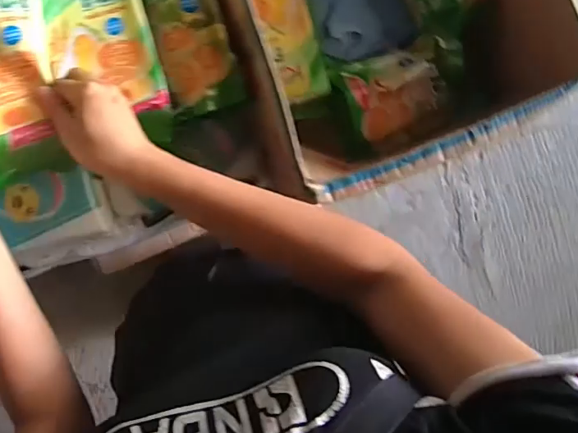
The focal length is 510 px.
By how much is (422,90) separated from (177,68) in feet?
1.245

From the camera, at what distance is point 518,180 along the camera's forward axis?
1559mm

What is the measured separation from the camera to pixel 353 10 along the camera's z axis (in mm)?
714

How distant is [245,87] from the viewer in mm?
541

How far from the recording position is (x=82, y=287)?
1238mm

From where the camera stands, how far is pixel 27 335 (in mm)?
349

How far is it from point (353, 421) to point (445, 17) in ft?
2.091

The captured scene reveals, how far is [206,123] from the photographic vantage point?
61.6 cm

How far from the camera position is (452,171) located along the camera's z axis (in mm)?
1514

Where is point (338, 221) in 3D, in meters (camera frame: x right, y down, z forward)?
(0.039, 0.004, 0.390)

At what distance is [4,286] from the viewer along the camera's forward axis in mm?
344

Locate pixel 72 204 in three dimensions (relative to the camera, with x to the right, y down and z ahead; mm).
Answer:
(-249, -10, 548)

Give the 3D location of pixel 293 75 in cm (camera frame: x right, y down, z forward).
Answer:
(0.9, -18.7, 66.4)

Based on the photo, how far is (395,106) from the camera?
70.0 cm
